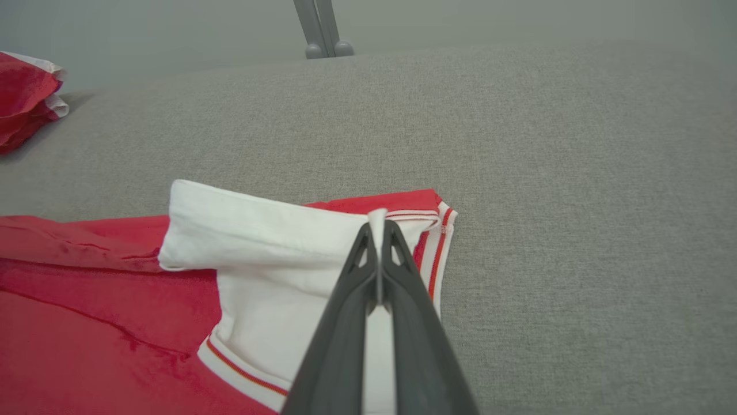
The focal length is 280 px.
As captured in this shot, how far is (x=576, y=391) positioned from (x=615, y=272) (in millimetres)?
79

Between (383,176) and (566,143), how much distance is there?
158 millimetres

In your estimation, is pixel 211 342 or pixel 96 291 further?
pixel 96 291

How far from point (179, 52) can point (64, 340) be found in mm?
706

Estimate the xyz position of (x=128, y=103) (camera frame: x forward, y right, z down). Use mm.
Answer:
(364, -318, -137)

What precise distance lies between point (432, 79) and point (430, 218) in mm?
182

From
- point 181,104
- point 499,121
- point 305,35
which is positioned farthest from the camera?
point 305,35

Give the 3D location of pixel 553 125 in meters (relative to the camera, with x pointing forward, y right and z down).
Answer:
(0.249, 0.163, -0.072)

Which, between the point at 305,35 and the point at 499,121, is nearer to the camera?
the point at 499,121

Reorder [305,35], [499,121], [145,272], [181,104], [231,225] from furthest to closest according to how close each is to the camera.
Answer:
[305,35] → [181,104] → [499,121] → [145,272] → [231,225]

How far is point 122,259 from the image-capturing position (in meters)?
0.209

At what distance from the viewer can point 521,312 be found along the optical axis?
6.92 inches

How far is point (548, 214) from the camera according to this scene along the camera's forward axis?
0.205m

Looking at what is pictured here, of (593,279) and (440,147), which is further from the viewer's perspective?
(440,147)

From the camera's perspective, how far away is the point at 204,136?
0.294 m

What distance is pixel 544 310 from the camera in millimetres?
175

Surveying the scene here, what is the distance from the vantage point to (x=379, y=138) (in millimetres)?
261

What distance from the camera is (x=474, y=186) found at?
223 mm

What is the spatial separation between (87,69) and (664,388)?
116.8 centimetres

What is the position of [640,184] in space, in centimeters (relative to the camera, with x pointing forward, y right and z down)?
(21.1, 20.8, -1.7)

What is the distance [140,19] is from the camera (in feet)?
1.970

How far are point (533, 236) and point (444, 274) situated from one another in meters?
0.069

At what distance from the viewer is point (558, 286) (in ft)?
0.592
